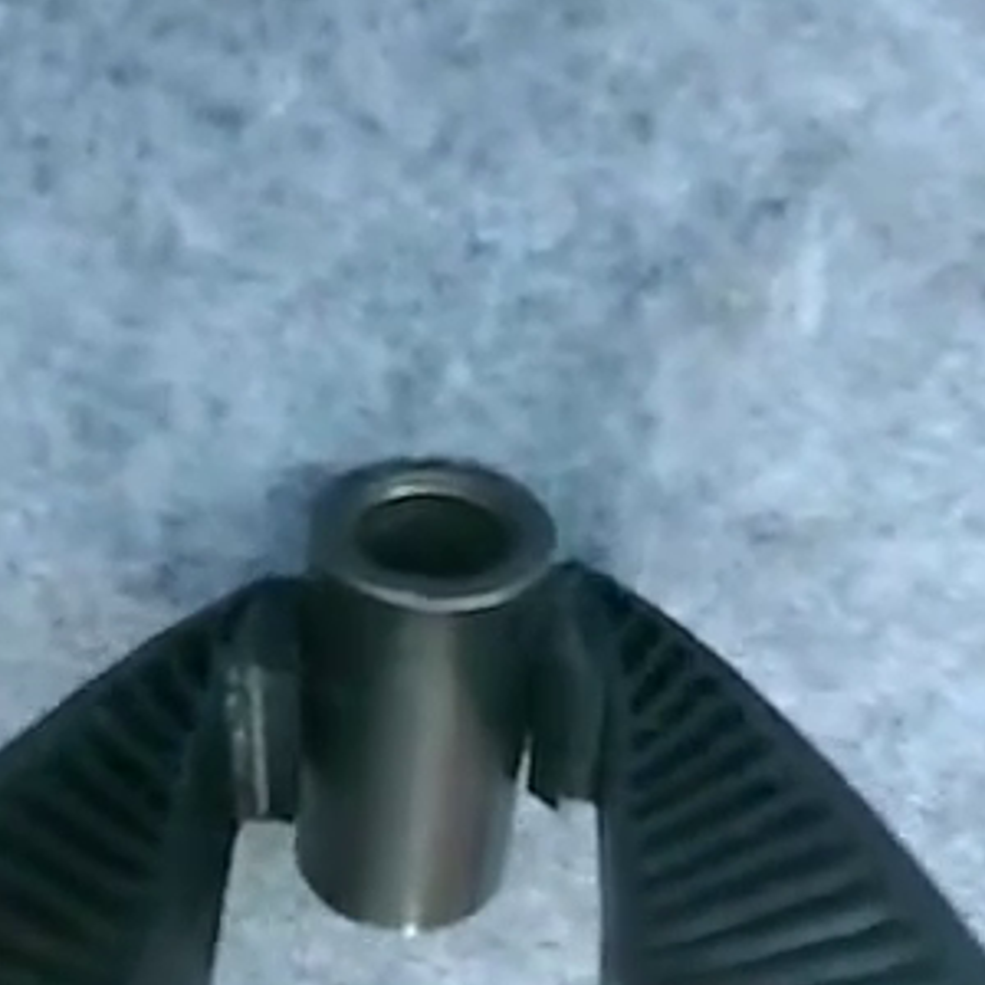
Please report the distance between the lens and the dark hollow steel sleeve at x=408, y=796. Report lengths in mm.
113 millimetres
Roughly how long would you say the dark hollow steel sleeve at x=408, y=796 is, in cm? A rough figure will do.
4 centimetres
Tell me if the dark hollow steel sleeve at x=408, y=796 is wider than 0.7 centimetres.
Yep
